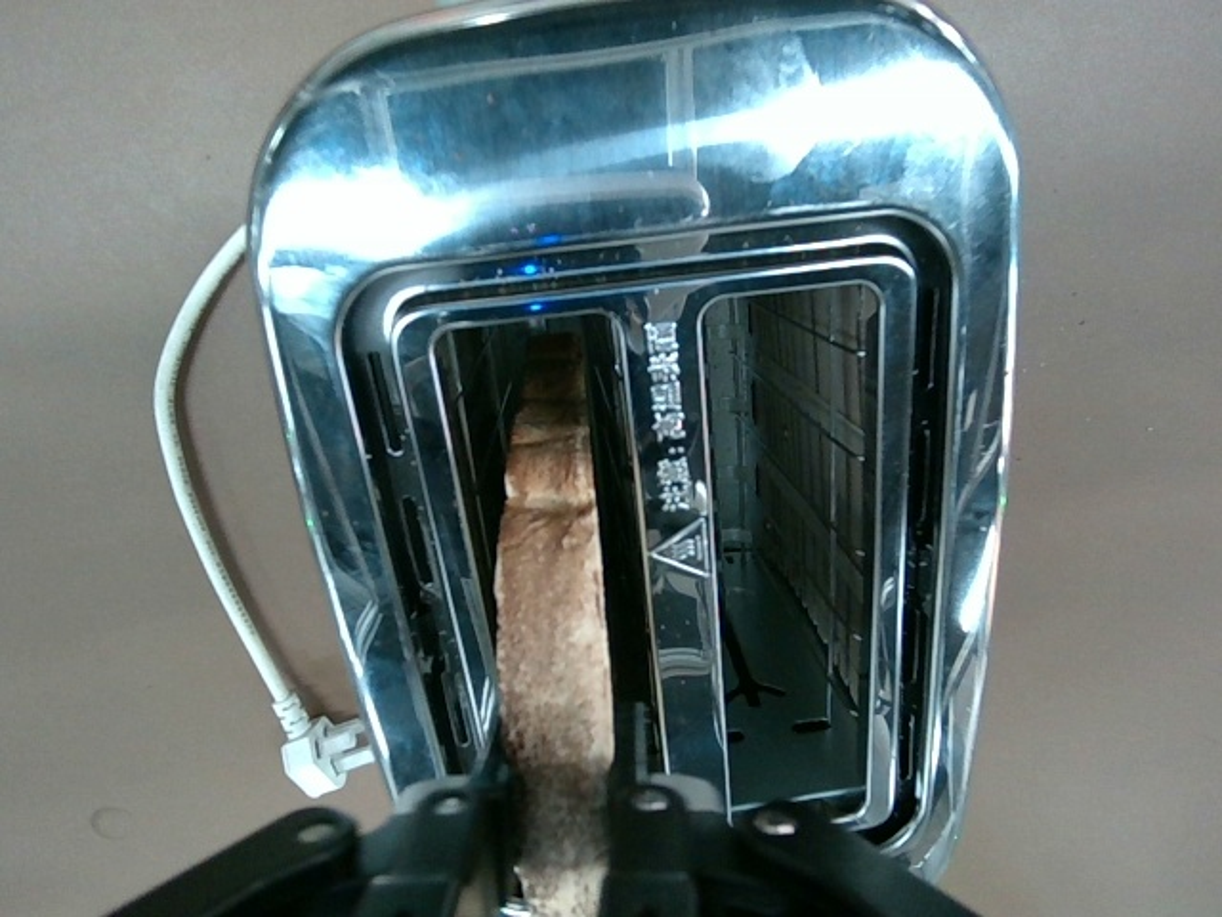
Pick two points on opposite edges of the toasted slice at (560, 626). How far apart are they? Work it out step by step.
Real size ~ 1.9 cm
Edge pixels: (497, 630), (606, 624)
Size in the image = sqrt((606 - 497)**2 + (630 - 624)**2) = 109 px
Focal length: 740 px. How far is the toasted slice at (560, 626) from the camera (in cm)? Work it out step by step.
Depth = focal length * real size / size in the image = 740 * 1.9 / 109 = 12.9 cm
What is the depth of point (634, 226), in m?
0.133
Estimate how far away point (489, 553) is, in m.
0.164
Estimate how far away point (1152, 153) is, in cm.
31.6
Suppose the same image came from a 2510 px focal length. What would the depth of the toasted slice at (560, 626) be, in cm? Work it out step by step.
Depth = focal length * real size / size in the image = 2510 * 1.9 / 109 = 43.8 cm
